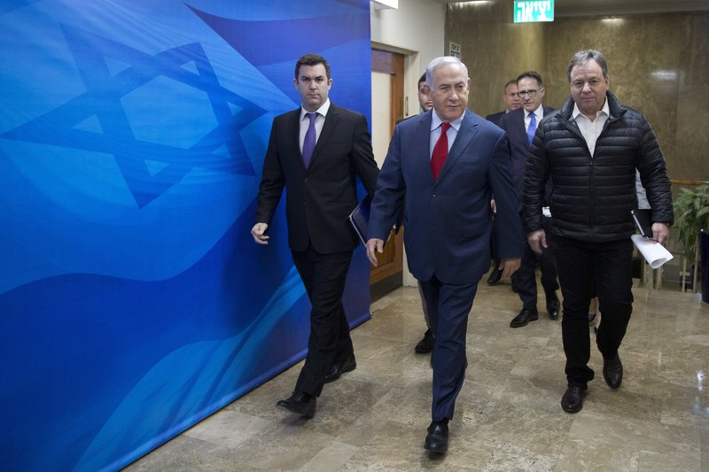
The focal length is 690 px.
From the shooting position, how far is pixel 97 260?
9.25ft

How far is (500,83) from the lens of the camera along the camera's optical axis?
26.7ft

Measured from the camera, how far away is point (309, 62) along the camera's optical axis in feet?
11.6

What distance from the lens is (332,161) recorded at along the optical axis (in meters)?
3.64

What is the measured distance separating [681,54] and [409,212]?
30.8 ft

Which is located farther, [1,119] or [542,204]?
[542,204]

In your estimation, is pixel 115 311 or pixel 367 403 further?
pixel 367 403

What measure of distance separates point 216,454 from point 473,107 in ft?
17.4

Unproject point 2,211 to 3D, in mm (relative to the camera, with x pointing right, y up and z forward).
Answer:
(-1242, 87, 2428)

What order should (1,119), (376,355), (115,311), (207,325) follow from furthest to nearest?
1. (376,355)
2. (207,325)
3. (115,311)
4. (1,119)

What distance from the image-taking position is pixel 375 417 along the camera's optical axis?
140 inches

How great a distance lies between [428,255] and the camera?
3.12 meters

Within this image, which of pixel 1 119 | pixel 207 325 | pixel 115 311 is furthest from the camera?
pixel 207 325

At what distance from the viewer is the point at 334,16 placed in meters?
4.59

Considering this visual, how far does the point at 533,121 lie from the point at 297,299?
2.31m

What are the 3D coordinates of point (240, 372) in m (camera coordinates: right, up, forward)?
(-0.63, -0.76, 3.82)

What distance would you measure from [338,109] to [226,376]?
1.57 meters

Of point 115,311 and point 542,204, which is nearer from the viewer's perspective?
point 115,311

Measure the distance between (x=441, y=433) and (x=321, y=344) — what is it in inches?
30.0

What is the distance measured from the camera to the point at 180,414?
3.39m

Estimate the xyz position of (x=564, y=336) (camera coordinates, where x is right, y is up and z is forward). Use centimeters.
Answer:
(112, -54, 367)

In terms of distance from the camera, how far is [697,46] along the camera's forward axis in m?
10.6

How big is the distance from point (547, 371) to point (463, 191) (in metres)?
1.66
